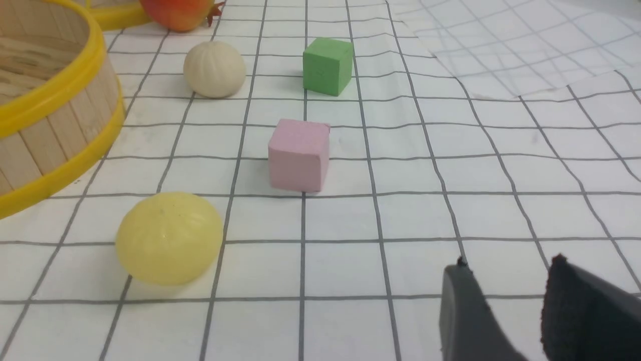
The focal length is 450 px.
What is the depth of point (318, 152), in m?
0.289
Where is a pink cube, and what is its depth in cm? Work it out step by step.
Position in the image: (299, 142)
Edges: (294, 190), (302, 121)
Size in pixels = √((302 − 294)² + (190 − 121)²) = 69 px
Real size ≈ 4.7 cm
Depth = focal length × real size / size in pixels = 450 × 4.7 / 69 = 30.7 cm
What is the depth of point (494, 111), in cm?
38.6
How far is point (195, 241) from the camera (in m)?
0.238
